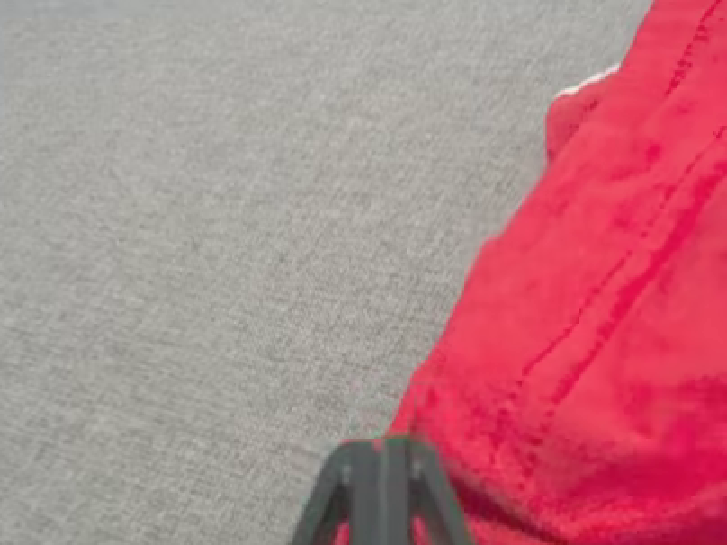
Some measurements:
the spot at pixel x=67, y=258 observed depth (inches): 9.0
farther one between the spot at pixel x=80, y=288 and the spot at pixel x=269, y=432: spot at pixel x=80, y=288
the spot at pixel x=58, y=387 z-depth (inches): 7.7
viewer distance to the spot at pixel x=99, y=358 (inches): 7.8
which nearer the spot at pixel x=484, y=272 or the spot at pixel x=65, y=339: spot at pixel x=484, y=272
